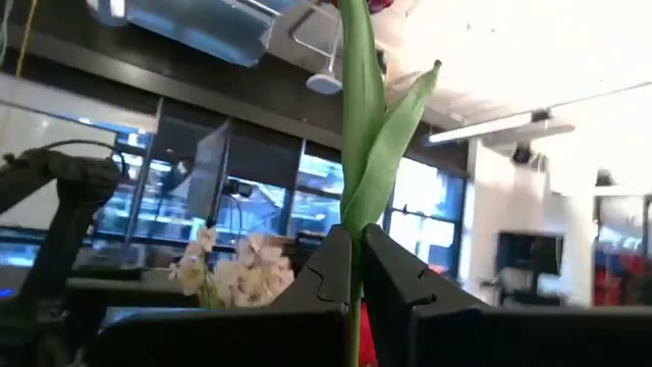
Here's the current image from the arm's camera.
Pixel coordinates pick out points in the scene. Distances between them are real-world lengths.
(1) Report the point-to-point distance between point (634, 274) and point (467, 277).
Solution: 1.93 metres
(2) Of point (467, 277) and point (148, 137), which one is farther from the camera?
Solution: Point (467, 277)
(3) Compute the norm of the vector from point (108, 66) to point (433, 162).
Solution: 3.87 metres
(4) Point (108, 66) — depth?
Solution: 2.81 metres
